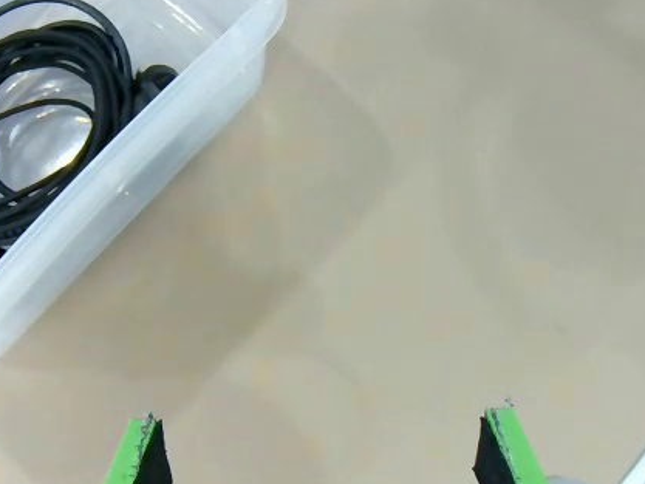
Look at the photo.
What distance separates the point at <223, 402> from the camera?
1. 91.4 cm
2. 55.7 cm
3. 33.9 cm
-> 3.
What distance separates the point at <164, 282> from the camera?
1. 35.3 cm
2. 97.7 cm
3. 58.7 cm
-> 1.
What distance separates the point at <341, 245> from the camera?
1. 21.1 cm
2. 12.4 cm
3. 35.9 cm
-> 3.
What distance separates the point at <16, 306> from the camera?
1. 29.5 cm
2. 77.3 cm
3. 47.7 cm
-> 1.
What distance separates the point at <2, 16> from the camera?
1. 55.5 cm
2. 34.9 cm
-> 2.
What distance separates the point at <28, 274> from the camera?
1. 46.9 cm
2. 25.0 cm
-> 2.
